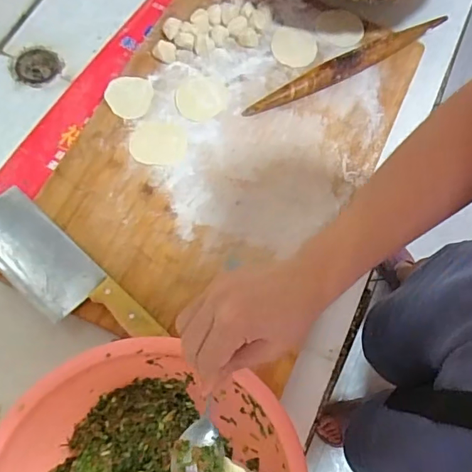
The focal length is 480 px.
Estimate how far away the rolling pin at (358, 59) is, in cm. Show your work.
Edges: (245, 115), (444, 16)
Physical size ≈ 31.2 cm
Size in pixels = √((444 − 245)² + (115 − 16)²) = 222 px
Depth = focal length × physical size ÷ size in pixels = 480 × 31.2 ÷ 222 = 67.5 cm
